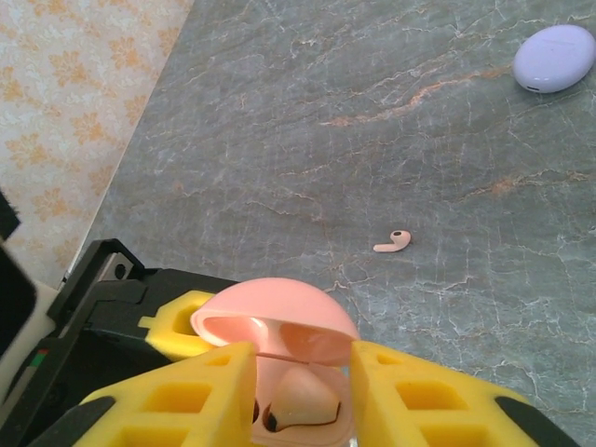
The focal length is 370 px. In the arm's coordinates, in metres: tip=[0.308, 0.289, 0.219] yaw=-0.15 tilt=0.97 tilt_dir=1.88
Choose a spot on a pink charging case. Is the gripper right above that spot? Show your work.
Pink charging case: pixel (275, 312)
Where the gripper would land: (315, 357)
Offset right in the picture ≈ -0.004 m
Offset up in the picture ≈ 0.011 m
Picture right, in the arm's axes = (cos(yaw), sin(yaw)) = (cos(-0.15), sin(-0.15)) = (0.989, -0.149)
Picture up, in the arm's axes = (-sin(yaw), cos(yaw)) = (0.149, 0.989)
Move = offset right × picture right + offset up × picture up = -0.004 × (0.989, -0.149) + 0.011 × (0.149, 0.989) = (-0.002, 0.011) m
Target = tip + move = (0.308, 0.289) + (-0.002, 0.011) = (0.306, 0.300) m
Distance to move = √((-0.002)² + 0.011²) = 0.011 m
Lined up (within 0.02 m)? 0.011 < 0.02, so yes
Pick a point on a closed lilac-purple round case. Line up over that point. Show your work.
Closed lilac-purple round case: pixel (555, 58)
Where the gripper would land: (315, 357)
Offset right in the picture ≈ 0.100 m
Offset up in the picture ≈ 0.198 m
Picture right, in the arm's axes = (cos(yaw), sin(yaw)) = (cos(-0.15), sin(-0.15)) = (0.989, -0.149)
Picture up, in the arm's axes = (-sin(yaw), cos(yaw)) = (0.149, 0.989)
Move = offset right × picture right + offset up × picture up = 0.100 × (0.989, -0.149) + 0.198 × (0.149, 0.989) = (0.128, 0.181) m
Target = tip + move = (0.308, 0.289) + (0.128, 0.181) = (0.436, 0.470) m
Distance to move = √(0.128² + 0.181²) = 0.222 m
Already lined up (within 0.02 m)? 0.222 ≥ 0.02, so no
